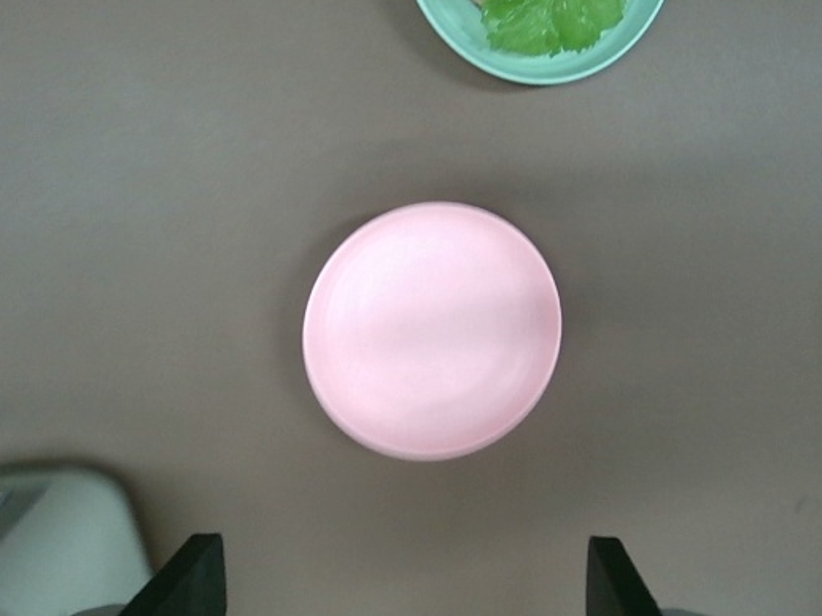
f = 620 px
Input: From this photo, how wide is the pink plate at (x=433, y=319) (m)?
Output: I'd estimate 0.200 m.
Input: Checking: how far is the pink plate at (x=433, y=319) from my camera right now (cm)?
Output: Depth: 48.8 cm.
